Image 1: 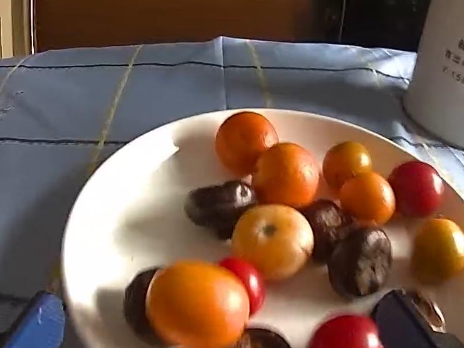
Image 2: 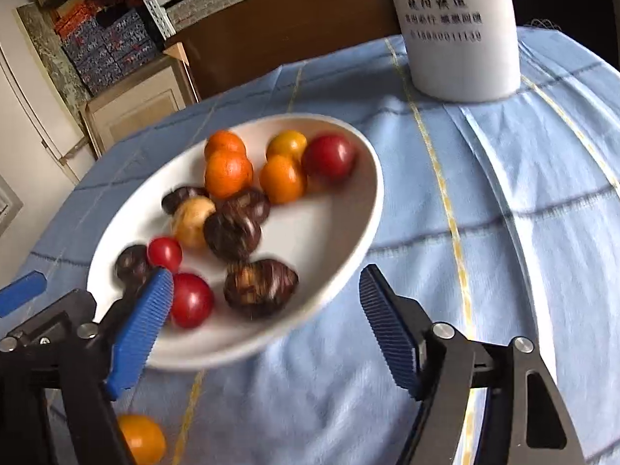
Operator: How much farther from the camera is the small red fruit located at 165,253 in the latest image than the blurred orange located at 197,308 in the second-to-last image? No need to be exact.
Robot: 84 mm
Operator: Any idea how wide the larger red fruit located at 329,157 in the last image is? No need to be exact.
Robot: 37 mm
